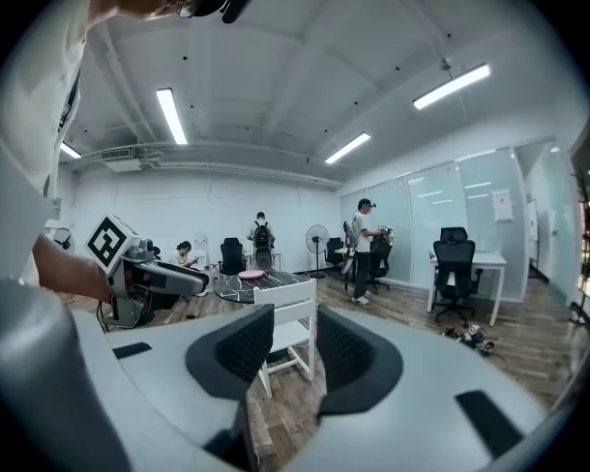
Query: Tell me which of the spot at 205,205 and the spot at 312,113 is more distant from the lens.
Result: My answer is the spot at 205,205.
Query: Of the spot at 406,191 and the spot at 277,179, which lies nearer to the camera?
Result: The spot at 406,191, by the look of it.
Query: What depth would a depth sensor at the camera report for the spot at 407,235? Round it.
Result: Looks like 259 cm.
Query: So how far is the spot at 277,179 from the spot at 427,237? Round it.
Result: Just about 379 cm.
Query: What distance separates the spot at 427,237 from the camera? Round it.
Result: About 223 cm from the camera.
